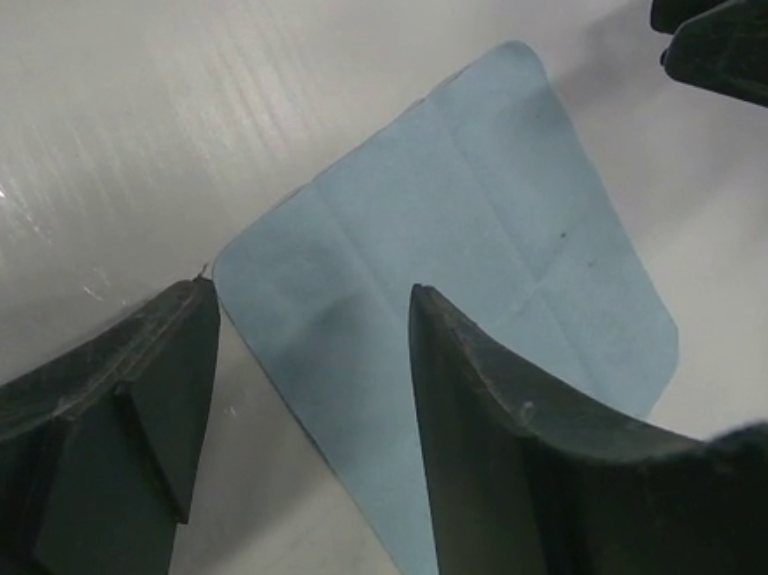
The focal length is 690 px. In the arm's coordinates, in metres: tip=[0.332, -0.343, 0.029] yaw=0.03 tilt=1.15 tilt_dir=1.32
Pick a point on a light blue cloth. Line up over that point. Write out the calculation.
Light blue cloth: pixel (473, 200)
Going straight down, the gripper lands at: (268, 298)
Gap right in the picture ≈ 0.067 m
Gap up in the picture ≈ 0.031 m
Picture right, in the arm's axes = (cos(yaw), sin(yaw)) = (cos(0.03), sin(0.03)) = (1.000, 0.030)
Picture up, in the arm's axes = (-sin(yaw), cos(yaw)) = (-0.030, 1.000)
Move = gap right × picture right + gap up × picture up = 0.067 × (1.000, 0.030) + 0.031 × (-0.030, 1.000) = (0.066, 0.033) m
Goal = tip + move = (0.332, -0.343) + (0.066, 0.033) = (0.398, -0.310) m
Length of the move = √(0.066² + 0.033²) = 0.074 m
Lined up already (within 0.02 m)? 0.074 ≥ 0.02, so no
